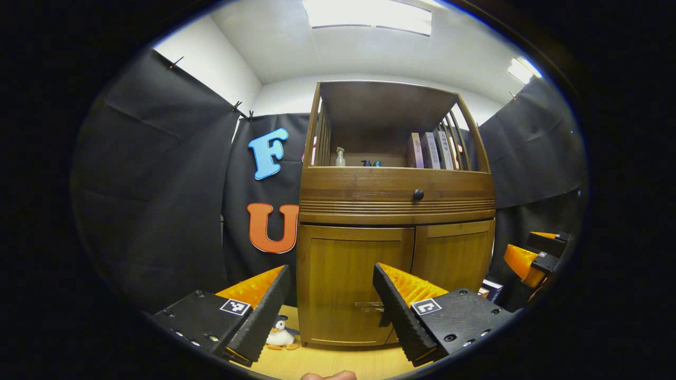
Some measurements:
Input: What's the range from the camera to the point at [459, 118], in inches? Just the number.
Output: 40.1
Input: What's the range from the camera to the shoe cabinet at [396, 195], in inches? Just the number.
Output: 14.2
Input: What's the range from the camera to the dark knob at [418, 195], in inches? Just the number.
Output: 13.7
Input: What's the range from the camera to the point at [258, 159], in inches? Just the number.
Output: 34.7
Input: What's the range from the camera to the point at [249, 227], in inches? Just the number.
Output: 32.4
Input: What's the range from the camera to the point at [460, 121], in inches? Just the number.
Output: 40.1
